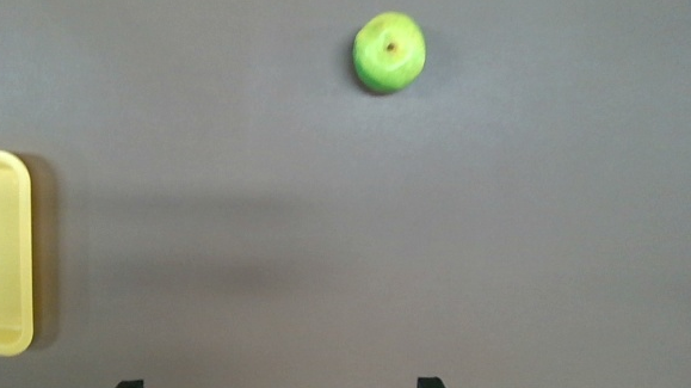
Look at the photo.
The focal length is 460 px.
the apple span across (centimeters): 7.7
